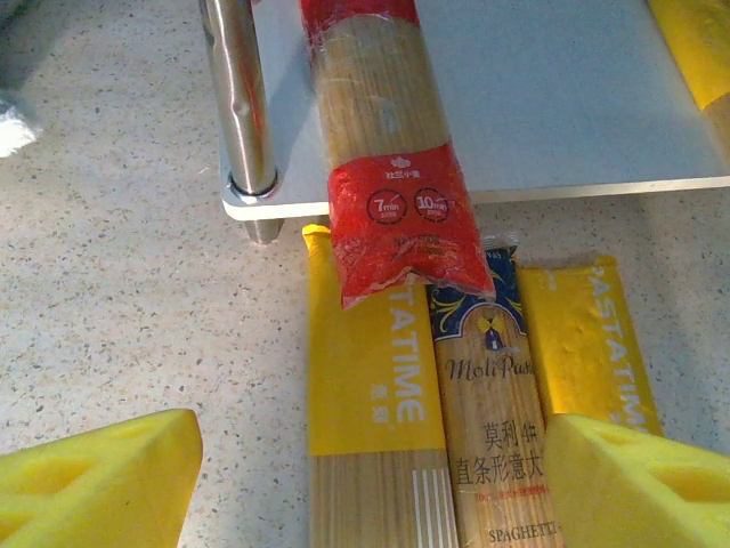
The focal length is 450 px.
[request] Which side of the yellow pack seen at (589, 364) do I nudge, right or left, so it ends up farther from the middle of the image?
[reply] left
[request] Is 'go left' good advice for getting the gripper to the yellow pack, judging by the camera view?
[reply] no
